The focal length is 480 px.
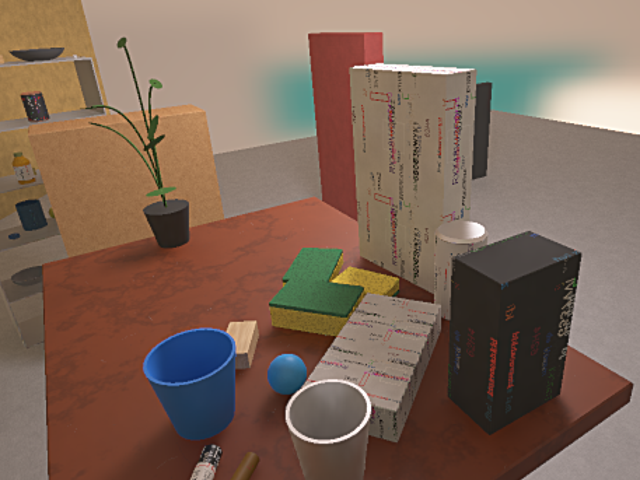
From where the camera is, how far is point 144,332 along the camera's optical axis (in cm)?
67.6

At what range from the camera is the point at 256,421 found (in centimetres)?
50.7

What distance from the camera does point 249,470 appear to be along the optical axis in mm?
440

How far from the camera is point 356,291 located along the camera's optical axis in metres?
0.647

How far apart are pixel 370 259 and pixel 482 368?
37.8cm

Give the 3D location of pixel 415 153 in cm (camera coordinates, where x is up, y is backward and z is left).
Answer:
(11.6, -63.5, -12.9)

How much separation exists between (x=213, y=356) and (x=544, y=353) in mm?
339

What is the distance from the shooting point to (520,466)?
43.1 centimetres

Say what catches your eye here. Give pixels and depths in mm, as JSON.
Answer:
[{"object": "box", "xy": [510, 326], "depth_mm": 410}, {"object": "cup", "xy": [199, 398], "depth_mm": 462}]

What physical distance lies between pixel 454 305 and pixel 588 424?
0.636 feet

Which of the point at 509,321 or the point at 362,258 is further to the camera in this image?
the point at 362,258

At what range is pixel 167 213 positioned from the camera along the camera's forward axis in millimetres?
882

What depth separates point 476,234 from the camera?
581 mm

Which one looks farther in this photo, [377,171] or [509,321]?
[377,171]

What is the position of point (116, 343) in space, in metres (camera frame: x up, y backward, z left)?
(-0.135, -0.659, 0.263)

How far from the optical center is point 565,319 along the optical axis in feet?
1.466

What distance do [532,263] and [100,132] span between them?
1.654m
